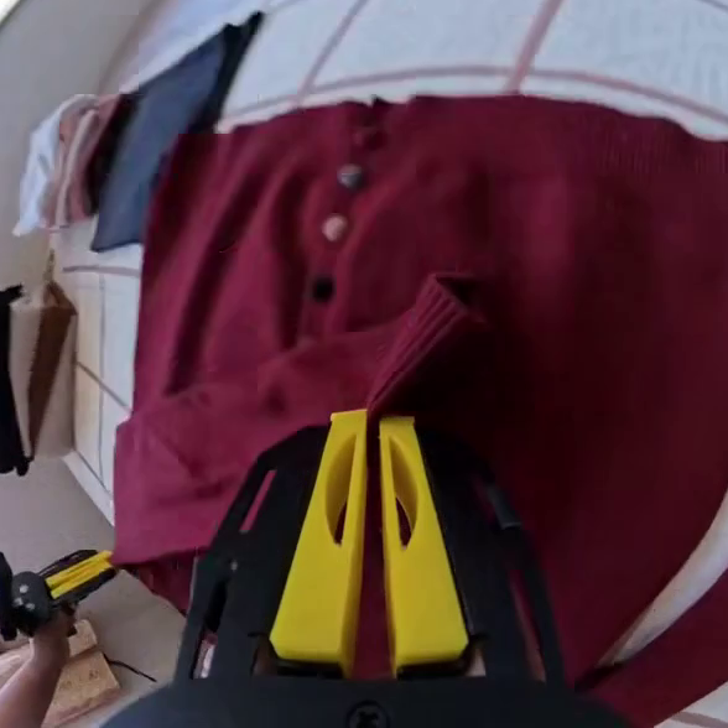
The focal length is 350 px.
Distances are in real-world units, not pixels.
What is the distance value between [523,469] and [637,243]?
0.421 feet

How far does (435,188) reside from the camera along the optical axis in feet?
0.591

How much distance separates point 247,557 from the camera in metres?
0.066

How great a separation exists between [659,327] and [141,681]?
1743 millimetres

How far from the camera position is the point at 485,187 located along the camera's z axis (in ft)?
0.564

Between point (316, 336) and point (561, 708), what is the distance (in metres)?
0.212

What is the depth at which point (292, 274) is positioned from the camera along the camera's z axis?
23.6cm

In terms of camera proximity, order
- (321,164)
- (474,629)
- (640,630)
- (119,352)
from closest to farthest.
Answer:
(474,629) → (640,630) → (321,164) → (119,352)

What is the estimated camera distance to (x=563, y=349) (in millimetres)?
148

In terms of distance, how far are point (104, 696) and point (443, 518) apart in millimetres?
1566

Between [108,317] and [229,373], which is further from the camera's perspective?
[108,317]

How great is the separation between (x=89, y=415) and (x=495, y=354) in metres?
0.671

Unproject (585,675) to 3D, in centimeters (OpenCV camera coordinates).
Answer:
(14.1, 18.1, 12.5)

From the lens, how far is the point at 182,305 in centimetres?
29.9

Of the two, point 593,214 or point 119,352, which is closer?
point 593,214

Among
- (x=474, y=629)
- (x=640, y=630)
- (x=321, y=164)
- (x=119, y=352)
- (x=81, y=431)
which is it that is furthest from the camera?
(x=81, y=431)

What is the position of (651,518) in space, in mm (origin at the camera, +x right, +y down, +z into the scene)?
(146, 66, 124)

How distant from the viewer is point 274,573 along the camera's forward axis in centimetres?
6.3

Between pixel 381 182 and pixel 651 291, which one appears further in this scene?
pixel 381 182

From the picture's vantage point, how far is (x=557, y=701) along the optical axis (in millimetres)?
31

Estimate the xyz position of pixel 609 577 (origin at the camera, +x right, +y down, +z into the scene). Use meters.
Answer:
(0.133, 0.104, 0.130)

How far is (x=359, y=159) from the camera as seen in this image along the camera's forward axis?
0.703 feet

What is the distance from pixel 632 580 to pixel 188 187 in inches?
18.56
